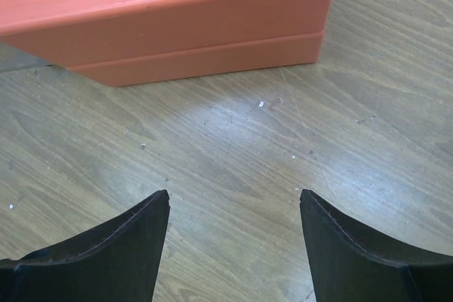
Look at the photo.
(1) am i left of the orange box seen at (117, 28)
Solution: no
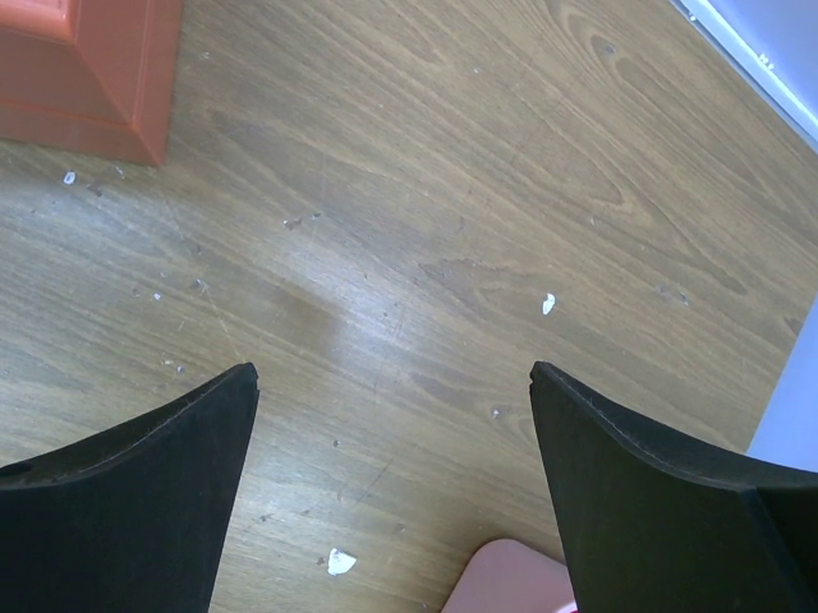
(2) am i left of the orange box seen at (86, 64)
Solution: no
